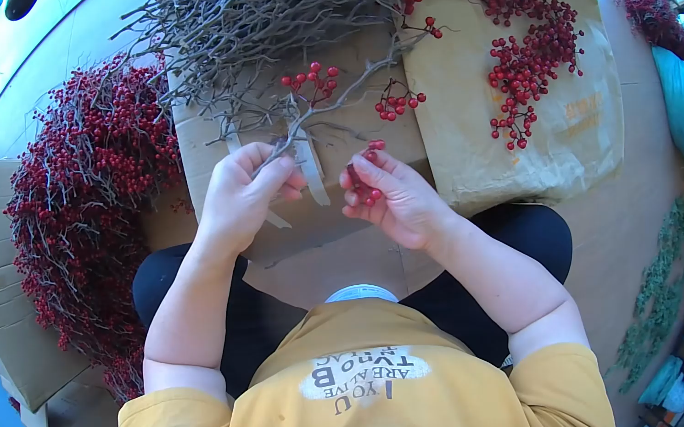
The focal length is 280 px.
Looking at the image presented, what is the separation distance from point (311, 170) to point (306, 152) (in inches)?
0.94

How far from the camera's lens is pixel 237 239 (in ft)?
0.802

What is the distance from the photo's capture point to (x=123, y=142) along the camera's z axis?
0.504 m

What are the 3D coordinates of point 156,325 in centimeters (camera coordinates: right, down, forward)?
(-21.3, 13.6, 25.9)

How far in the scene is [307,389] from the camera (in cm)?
23.9

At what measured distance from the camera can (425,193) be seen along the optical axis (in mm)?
280

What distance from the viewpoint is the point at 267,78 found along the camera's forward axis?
1.017 feet

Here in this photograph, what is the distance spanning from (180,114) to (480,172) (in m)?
0.425

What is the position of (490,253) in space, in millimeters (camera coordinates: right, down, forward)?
(165, 47, 281)

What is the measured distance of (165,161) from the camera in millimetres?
585

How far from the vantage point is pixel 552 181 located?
36.8 centimetres

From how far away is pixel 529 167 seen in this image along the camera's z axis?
1.164ft

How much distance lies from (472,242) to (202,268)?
0.275 metres

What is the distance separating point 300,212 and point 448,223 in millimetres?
311

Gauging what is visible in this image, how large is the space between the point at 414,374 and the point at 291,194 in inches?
8.64

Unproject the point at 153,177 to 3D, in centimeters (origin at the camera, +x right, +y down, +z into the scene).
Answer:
(-48.3, -8.5, 60.4)

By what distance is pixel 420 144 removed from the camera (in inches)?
13.73

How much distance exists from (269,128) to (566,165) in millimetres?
493
